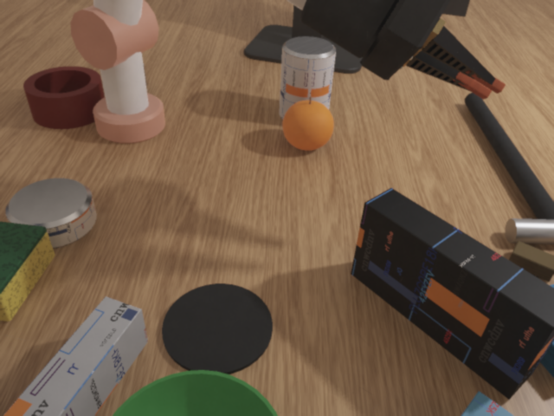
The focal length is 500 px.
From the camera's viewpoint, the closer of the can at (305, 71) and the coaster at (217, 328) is the coaster.
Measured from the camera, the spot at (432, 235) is 413 mm away.
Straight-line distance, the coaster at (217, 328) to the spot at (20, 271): 185 mm.
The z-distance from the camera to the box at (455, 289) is 400 mm.
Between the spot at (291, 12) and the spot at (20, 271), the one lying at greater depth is the spot at (291, 12).
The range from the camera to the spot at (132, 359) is 410 mm.
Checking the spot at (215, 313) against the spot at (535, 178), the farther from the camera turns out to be the spot at (535, 178).
